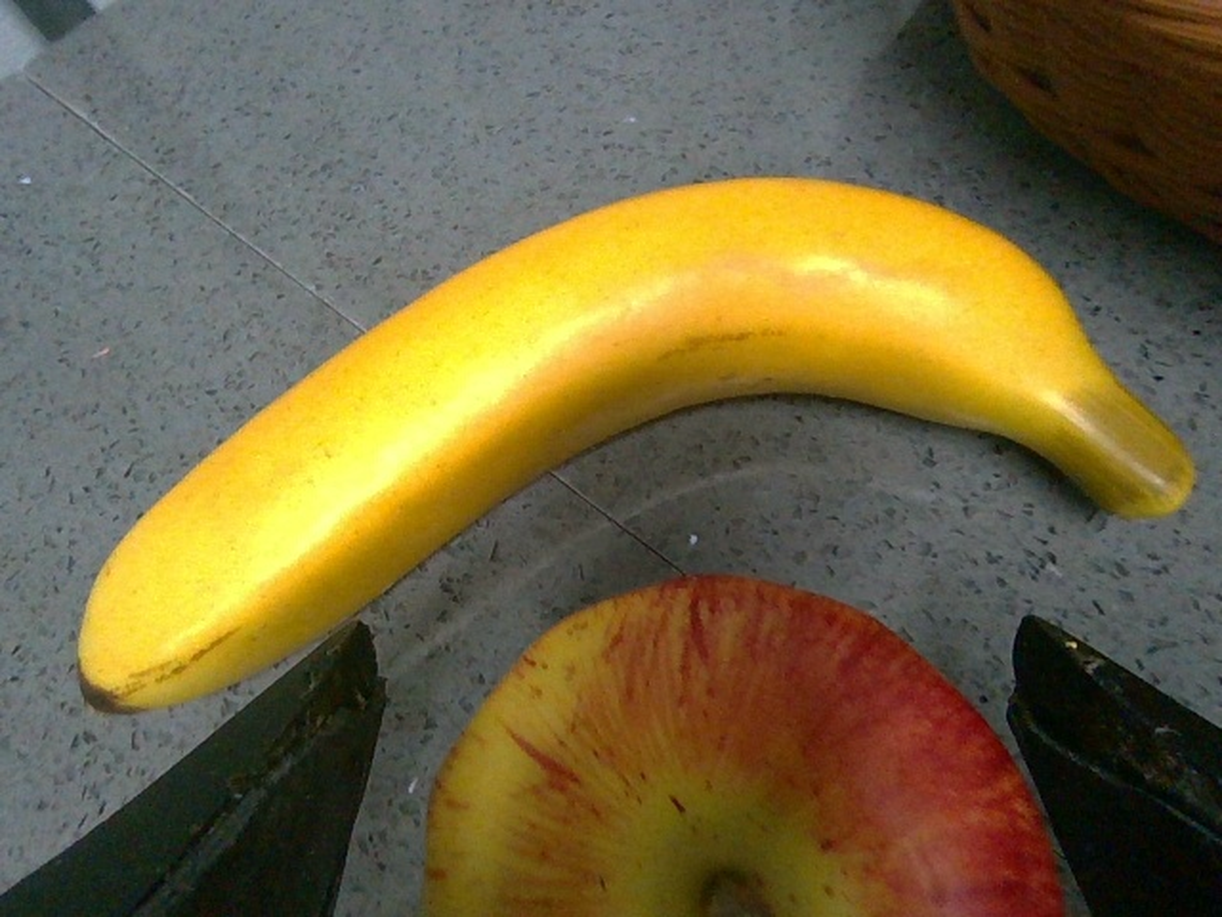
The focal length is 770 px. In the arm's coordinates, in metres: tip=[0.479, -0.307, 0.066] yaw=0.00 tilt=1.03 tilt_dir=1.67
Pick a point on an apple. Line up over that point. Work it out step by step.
Apple: at (764, 767)
Where the gripper would land: (677, 630)
Error right in the image ≈ 0.009 m
Error up in the image ≈ -0.020 m
Image right, in the arm's axes = (cos(yaw), sin(yaw)) = (cos(0.00), sin(0.00)) = (1.000, 0.000)
Image up, in the arm's axes = (-sin(yaw), cos(yaw)) = (0.000, 1.000)
Move = error right × image right + error up × image up = 0.009 × (1.000, 0.000) + (-0.020) × (0.000, 1.000) = (0.009, -0.020) m
New position = tip + move = (0.479, -0.307) + (0.009, -0.020) = (0.488, -0.327) m
Length of the move = √(0.009² + (-0.020)²) = 0.022 m
Lined up before the move (within 0.02 m)? 0.022 ≥ 0.02, so no
